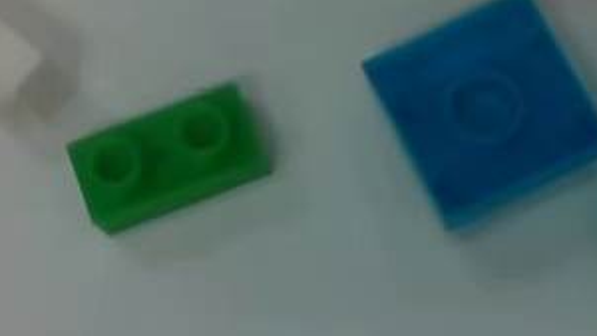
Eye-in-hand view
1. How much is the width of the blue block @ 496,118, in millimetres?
Maybe 31 millimetres.
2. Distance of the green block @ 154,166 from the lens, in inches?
Somewhere near 8.1 inches.
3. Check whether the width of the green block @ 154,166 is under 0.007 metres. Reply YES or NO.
NO
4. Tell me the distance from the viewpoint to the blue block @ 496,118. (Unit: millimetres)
Depth: 205 millimetres.
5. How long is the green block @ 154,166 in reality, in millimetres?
32 millimetres.
